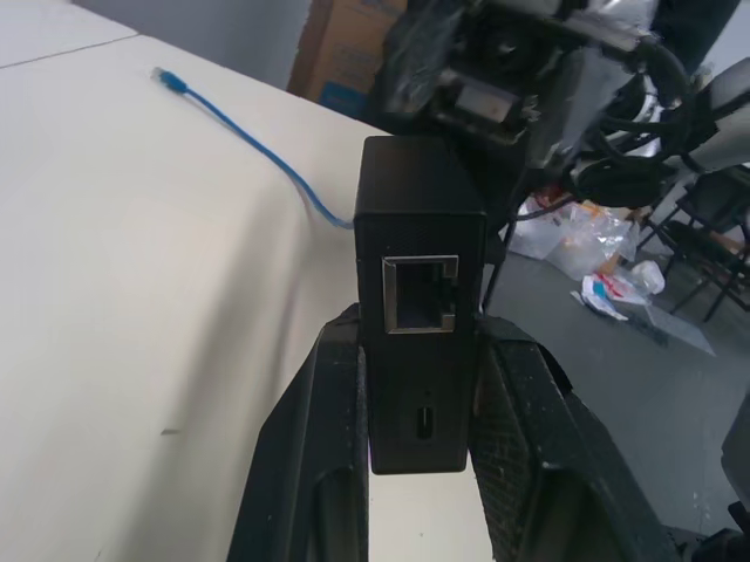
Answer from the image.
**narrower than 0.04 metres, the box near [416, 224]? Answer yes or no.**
yes

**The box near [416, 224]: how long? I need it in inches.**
3 inches

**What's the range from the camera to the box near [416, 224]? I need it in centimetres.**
8 centimetres

